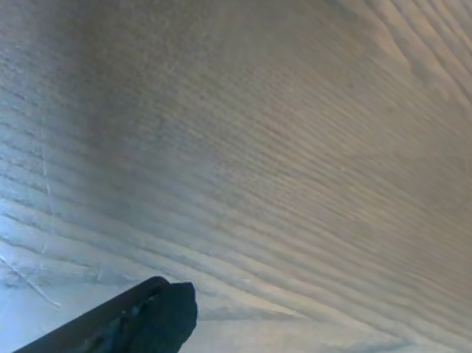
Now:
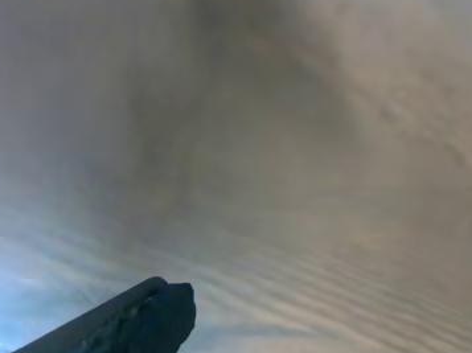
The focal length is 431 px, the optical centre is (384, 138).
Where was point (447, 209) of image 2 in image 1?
[463, 187]
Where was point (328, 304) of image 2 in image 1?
[320, 287]
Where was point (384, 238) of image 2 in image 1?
[391, 217]
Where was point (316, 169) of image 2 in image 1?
[329, 133]
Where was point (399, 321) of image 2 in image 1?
[392, 304]
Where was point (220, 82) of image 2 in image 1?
[222, 8]
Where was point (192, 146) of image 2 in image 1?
[178, 92]
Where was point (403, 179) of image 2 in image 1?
[424, 150]
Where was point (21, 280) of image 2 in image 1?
out of view
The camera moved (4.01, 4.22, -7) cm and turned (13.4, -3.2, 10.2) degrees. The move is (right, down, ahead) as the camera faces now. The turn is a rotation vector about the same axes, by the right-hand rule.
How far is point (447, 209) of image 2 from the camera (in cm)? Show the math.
In image 1: (463, 187)
Lens distortion: small
Without the rotation = (463, 187) rotated by (-13.4, 3.2, -10.2) degrees = (510, 276)
Disparity in y = 276 - 209 = 67 px
Pixels from centre = 276 - 138 = 138 px
Depth = (focal length * move down - pixels from centre * move ahead) / disparity = (431 * 4.22 - 138 * (-7)) / 67 = (1818.82 - (-966)) / 67 = 2784.82 / 67 = 41.6 cm
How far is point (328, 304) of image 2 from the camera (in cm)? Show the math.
In image 1: (320, 287)
Lens distortion: small
Without the rotation = (320, 287) rotated by (-13.4, 3.2, -10.2) degrees = (378, 419)
Disparity in y = 419 - 304 = 115 px
Pixels from centre = 419 - 138 = 281 px
Depth = (focal length * move down - pixels from centre * move ahead) / disparity = (431 * 4.22 - 281 * (-7)) / 115 = (1818.82 - (-1967)) / 115 = 3785.82 / 115 = 32.9 cm
